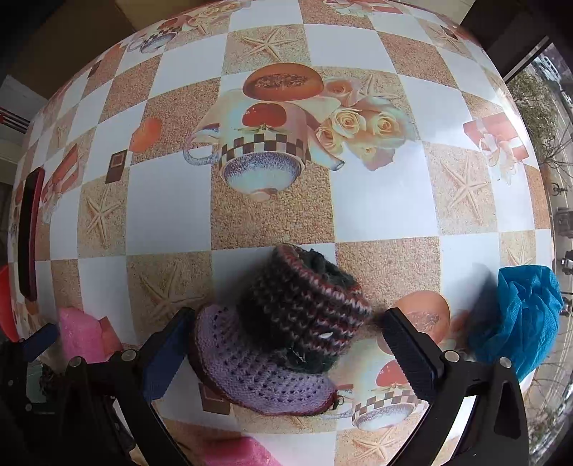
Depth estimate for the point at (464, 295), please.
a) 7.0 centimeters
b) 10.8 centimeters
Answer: b)
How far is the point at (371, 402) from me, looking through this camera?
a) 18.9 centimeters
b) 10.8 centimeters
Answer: b)
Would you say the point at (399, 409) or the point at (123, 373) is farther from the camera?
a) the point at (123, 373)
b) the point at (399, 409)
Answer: b)
